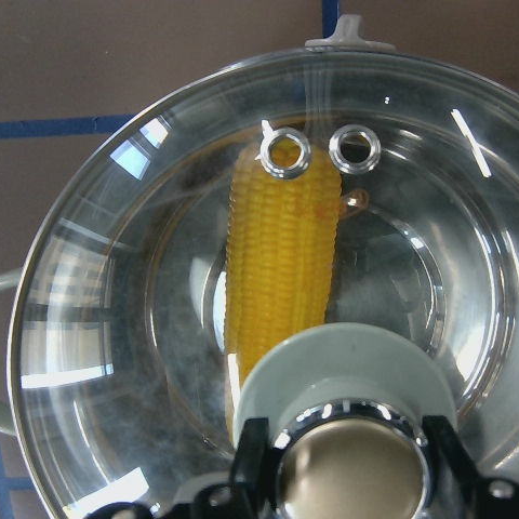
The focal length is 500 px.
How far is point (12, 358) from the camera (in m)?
0.180
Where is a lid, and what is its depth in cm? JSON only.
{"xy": [389, 191], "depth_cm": 26.5}
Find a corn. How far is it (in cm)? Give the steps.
Location: (281, 221)
Endpoints: (227, 261), (331, 267)
Size in the image = √((331 - 227)² + (267 - 261)²) = 104 px
Physical size ≈ 4.8 cm
Depth = focal length · physical size / size in the image = 500 · 4.8 / 104 = 23.1 cm
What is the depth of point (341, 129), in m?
0.191
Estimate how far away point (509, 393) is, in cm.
25.1
